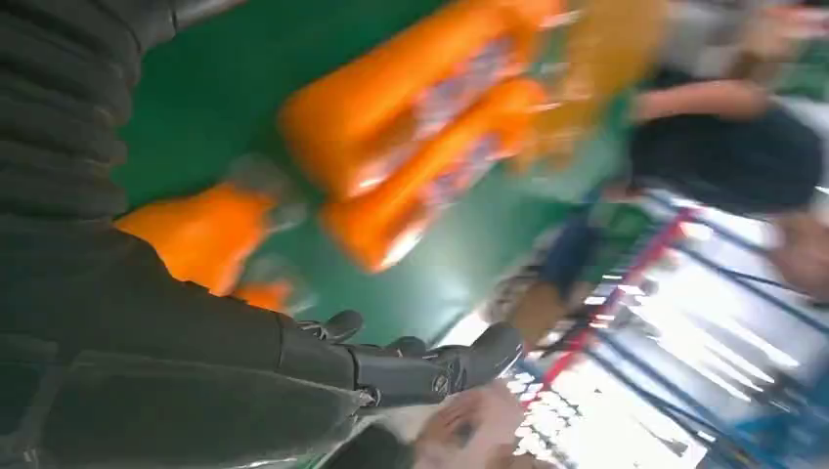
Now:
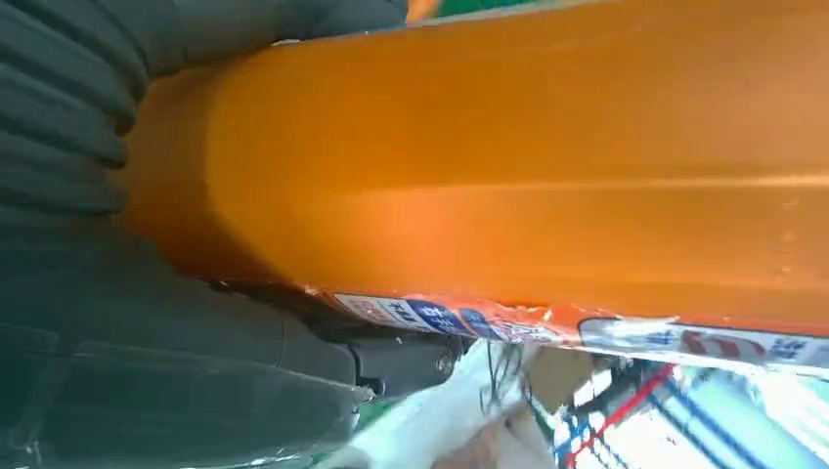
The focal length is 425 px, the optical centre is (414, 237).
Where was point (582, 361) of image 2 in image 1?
[551, 308]
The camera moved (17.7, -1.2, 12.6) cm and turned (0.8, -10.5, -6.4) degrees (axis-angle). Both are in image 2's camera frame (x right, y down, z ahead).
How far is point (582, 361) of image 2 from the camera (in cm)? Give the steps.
Match in image 1: (551, 308)
Lens distortion: small
Corrected for the turn = (551, 308) rotated by (-0.8, 10.5, 6.4) degrees = (634, 341)
Parallax in x = 634 - 582 = 52 px
Pixels from centre = 634 - 414 = 220 px
Depth = (focal length * move right - pixels from centre * move ahead) / parallax = (425 * 17.7 - 220 * 12.6) / 52 = (7522.5 - 2772) / 52 = 4750.5 / 52 = 91.4 cm
